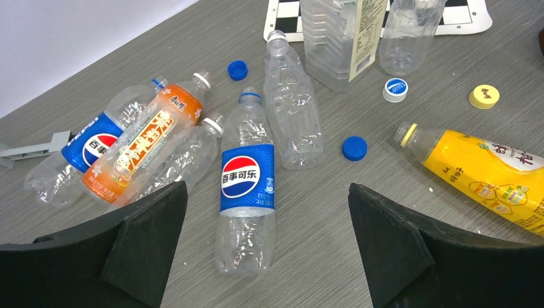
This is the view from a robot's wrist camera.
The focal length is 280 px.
Q1. Suppose a camera move to centre the slim bottle at (414, 16) is too small. Which side of centre will the slim bottle at (414, 16) still be on, left or right?
A1. Right

Q2. If the camera were rotated 180 degrees about its viewing axis, would the blue cap at (354, 147) appear to the right of the gripper?
A2. No

Q3. To put the yellow bottle at (493, 171) at the image centre by turning the camera, should the camera turn left or right?
A3. Right

Q4. Suppose the blue cap at (354, 147) stays put and the yellow bottle at (493, 171) is blown toward it. Would the yellow bottle at (493, 171) drift to the right in the photo?
A4. No

Q5. To keep clear of the slim bottle at (414, 16), which way should the gripper head, left or right, from the camera's view?
A5. Left

